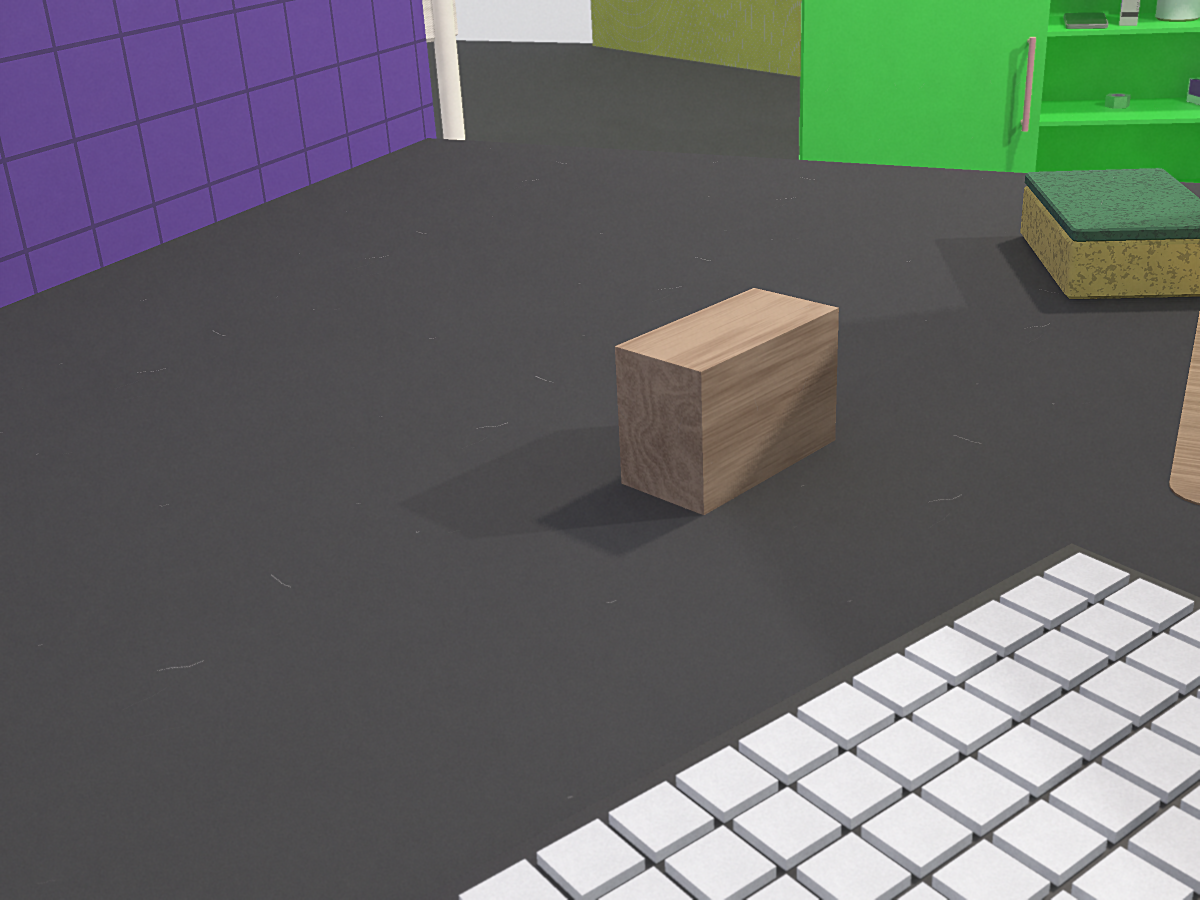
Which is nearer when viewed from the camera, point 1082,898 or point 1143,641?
point 1082,898

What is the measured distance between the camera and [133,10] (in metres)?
0.74

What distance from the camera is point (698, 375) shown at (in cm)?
42.5

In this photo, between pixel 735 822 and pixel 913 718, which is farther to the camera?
pixel 913 718

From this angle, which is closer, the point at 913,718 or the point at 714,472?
the point at 913,718

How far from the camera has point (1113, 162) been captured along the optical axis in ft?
8.48

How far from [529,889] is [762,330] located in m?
0.24

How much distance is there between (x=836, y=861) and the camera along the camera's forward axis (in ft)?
0.89

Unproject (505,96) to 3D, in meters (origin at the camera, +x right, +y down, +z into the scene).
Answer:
(-0.326, -1.220, 4.614)

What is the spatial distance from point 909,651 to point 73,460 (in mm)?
332

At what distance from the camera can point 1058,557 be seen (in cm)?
38.2

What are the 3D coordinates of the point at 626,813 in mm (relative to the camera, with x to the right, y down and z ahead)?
(6, 78, 288)

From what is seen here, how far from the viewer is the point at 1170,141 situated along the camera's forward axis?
255.5cm

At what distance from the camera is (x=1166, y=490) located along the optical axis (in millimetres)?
445

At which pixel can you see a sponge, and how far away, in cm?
(1114, 232), 59.8 cm

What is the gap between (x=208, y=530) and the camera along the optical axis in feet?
1.49

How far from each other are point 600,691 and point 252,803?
3.68 inches

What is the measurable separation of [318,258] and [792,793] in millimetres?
520
